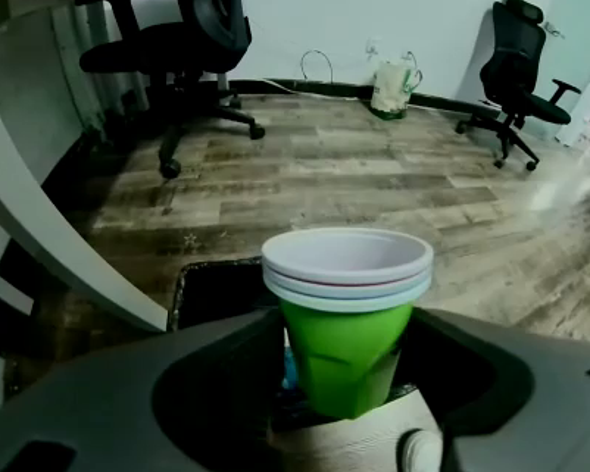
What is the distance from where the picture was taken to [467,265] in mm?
577

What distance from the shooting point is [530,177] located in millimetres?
874

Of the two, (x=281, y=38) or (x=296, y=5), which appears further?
(x=281, y=38)

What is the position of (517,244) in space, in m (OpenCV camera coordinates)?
(0.854, 0.070, 0.605)

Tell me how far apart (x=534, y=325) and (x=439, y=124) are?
4.296ft

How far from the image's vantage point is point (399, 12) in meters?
0.794

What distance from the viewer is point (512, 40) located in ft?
2.121

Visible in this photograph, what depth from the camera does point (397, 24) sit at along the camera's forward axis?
2.808 ft

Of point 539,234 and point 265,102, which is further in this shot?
point 265,102

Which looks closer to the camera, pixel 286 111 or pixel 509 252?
pixel 509 252

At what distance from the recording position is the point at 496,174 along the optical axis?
867 millimetres

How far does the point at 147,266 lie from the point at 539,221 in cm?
156.8

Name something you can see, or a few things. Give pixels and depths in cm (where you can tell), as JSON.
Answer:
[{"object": "trash bin", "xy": [209, 287], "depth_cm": 30.1}, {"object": "white bag", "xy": [393, 90], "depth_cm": 98.2}, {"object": "paper cups", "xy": [350, 268]}]

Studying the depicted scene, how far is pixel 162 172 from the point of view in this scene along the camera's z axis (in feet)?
2.536

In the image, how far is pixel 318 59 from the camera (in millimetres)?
1069

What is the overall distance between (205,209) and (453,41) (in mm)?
1790

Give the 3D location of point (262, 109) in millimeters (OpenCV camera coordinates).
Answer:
(-201, -677, 1106)

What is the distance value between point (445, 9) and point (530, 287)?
64.03 inches
